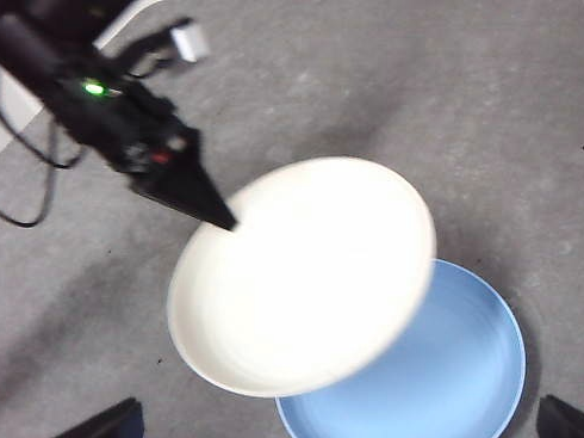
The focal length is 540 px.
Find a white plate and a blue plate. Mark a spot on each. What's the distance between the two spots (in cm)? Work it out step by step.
White plate: at (289, 301), depth ≈ 40.0 cm
Blue plate: at (408, 420), depth ≈ 41.5 cm
Gap across the image ≈ 13.0 cm
Depth gap = 41.5 - 40.0 = 1.5 cm
Straight-line distance = sqrt(gap across the image^2 + depth gap^2) = sqrt(13.0^2 + 1.5^2) = 13.1 cm
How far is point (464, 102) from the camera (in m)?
0.612
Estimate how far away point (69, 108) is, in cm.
34.0
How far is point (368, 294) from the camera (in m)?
0.381
